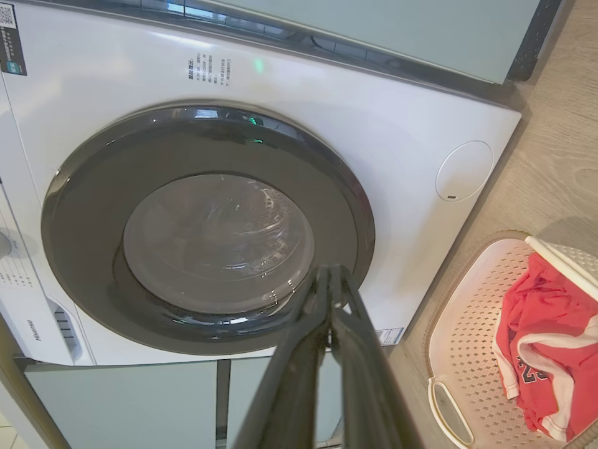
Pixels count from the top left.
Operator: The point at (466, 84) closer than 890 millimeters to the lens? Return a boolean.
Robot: True
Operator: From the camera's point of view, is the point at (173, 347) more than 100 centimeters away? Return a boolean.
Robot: False
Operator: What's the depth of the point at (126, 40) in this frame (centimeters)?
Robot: 34.5 centimeters.
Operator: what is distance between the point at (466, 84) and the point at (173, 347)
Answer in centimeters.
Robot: approx 68.1 centimeters
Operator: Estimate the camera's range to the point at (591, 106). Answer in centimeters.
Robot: It's about 38.5 centimeters away.
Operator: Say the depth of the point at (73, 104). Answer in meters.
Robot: Roughly 0.373 meters from the viewpoint.
